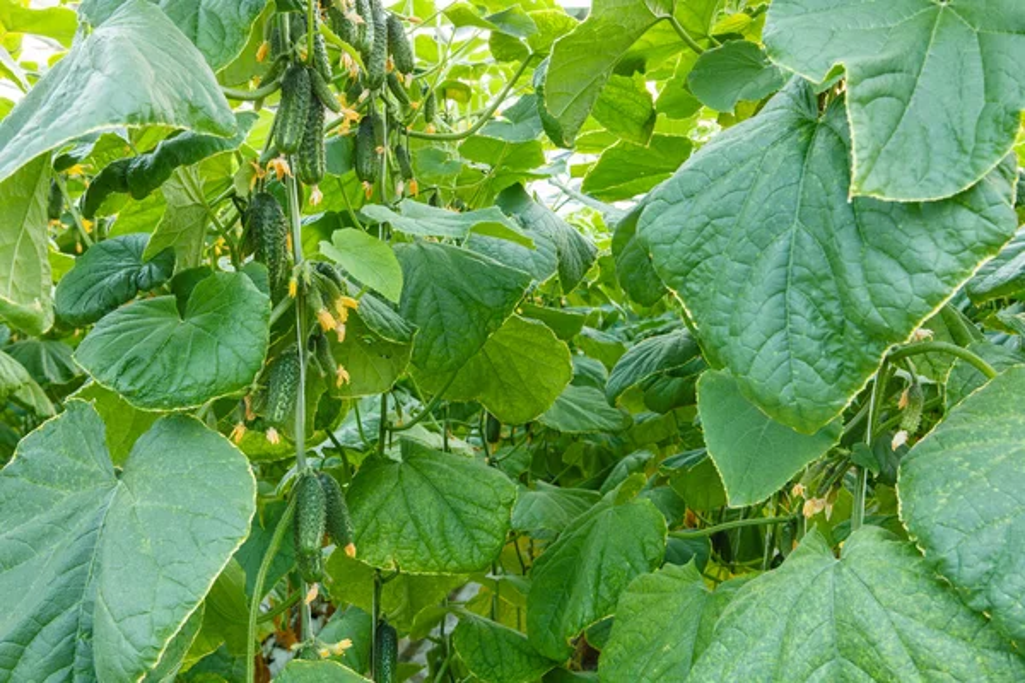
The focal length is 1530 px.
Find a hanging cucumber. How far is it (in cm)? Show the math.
Position in the image: (269, 236)
Edge pixels: (260, 193), (277, 287)
Apparent size = √((277 - 260)² + (287 - 193)²) = 96 px
Actual size ≈ 8.6 cm
Depth = focal length · actual size / apparent size = 1530 · 8.6 / 96 = 137.1 cm
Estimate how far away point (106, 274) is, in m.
1.524
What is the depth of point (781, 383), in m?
1.151
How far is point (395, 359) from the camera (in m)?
1.495
